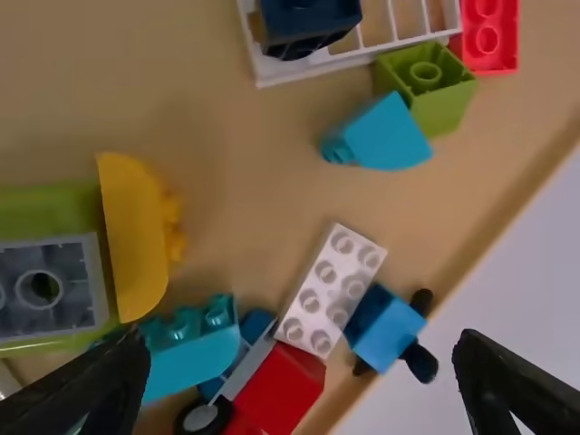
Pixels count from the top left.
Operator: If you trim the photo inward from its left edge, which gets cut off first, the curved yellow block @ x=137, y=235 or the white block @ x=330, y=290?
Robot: the curved yellow block
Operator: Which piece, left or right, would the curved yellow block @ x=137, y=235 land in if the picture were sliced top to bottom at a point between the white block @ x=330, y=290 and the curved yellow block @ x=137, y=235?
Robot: left
